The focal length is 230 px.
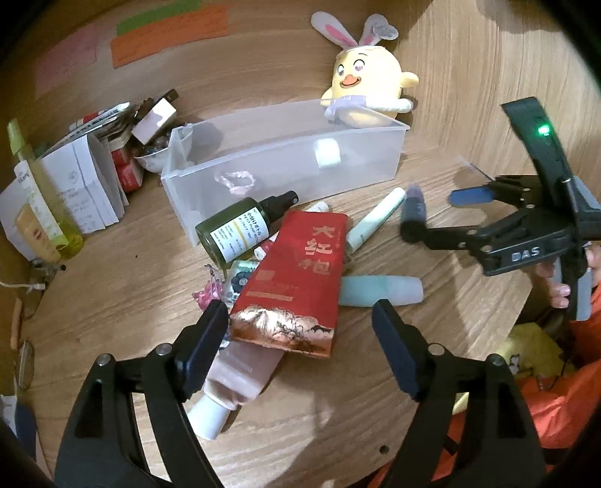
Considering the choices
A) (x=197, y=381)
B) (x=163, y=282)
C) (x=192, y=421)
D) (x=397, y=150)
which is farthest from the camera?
(x=397, y=150)

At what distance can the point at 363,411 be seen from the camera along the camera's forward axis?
0.345 feet

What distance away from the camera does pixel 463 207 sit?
0.761 ft

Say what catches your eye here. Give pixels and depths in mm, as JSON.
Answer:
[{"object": "desk", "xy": [112, 285], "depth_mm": 174}]

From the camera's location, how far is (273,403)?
0.369 feet

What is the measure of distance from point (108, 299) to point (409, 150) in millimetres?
467

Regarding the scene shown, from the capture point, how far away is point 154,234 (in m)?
0.222

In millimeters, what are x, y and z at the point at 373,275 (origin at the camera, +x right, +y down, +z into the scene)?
(53, 24, 160)

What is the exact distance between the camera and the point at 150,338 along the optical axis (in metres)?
0.140

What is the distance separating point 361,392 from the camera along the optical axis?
114 millimetres

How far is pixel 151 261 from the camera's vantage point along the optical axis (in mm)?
194

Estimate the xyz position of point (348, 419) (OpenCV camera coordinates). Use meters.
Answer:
(0.028, 0.103, 0.103)

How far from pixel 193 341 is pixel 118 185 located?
1.001 ft

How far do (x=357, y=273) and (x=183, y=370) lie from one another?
0.144 meters

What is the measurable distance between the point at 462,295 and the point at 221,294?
19.2cm

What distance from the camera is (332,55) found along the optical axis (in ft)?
1.231

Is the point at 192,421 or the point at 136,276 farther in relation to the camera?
the point at 136,276
